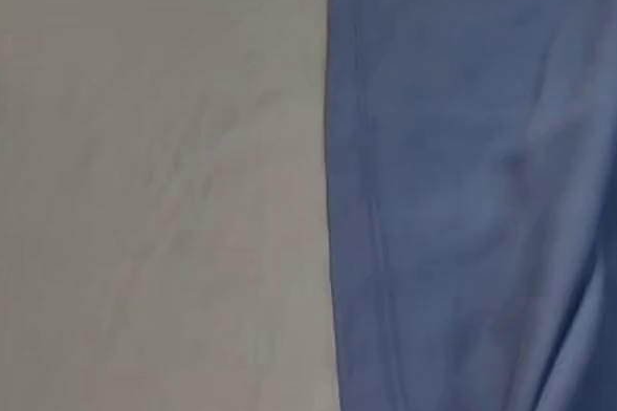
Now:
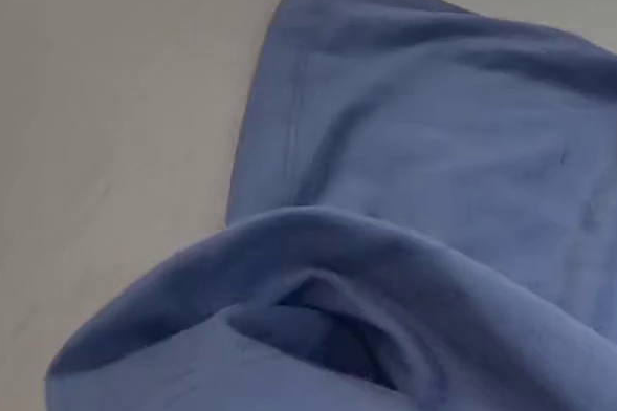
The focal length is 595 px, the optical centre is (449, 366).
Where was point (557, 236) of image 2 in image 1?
[539, 35]
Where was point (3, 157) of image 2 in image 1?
[195, 54]
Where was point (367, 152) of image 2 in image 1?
[415, 18]
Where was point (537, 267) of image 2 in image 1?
[528, 48]
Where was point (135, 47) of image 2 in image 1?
out of view
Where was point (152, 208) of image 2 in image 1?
[298, 56]
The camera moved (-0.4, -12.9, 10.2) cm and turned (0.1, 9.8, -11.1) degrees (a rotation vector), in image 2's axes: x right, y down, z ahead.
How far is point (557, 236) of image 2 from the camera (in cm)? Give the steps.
Same point in image 1: (539, 35)
Lens distortion: too large to triangulate
Depth ≈ 19.8 cm
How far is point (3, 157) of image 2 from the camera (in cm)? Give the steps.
Same point in image 1: (195, 54)
Lens distortion: too large to triangulate
Depth ≈ 14.9 cm
